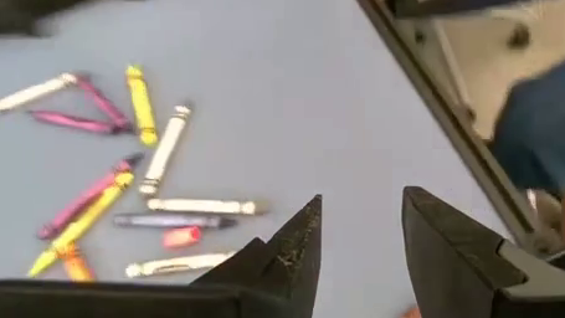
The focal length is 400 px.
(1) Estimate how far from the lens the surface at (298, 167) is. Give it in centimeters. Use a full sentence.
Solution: The surface at (298, 167) sits 30.4 centimeters from the camera.
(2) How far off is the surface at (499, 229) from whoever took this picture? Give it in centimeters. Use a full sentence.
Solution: The estimated depth of the surface at (499, 229) from the camera is 25.8 centimeters.
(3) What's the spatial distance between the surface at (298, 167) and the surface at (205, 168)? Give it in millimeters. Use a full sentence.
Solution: Measured in 3D, the distance from the surface at (298, 167) to the surface at (205, 168) is 72 millimeters.
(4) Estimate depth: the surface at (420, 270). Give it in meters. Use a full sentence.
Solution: The surface at (420, 270) lies at roughly 0.089 meters from the camera.
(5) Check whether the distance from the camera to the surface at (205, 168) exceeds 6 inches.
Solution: Yes
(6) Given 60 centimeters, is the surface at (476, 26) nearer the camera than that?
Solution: No
